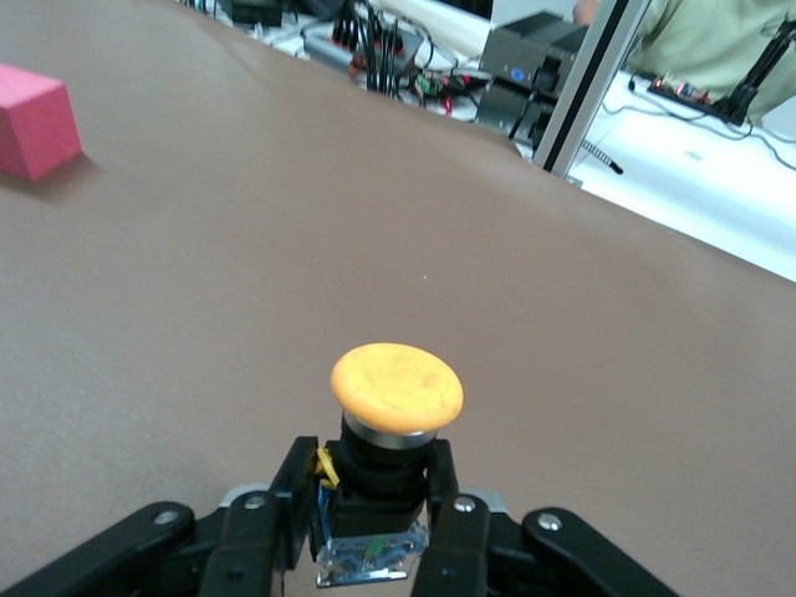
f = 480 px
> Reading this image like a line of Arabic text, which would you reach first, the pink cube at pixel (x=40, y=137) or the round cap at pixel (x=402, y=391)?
The round cap
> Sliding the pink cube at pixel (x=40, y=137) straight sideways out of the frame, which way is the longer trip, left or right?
Right
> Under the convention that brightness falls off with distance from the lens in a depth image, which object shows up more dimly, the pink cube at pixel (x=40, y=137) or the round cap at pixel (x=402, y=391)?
The pink cube
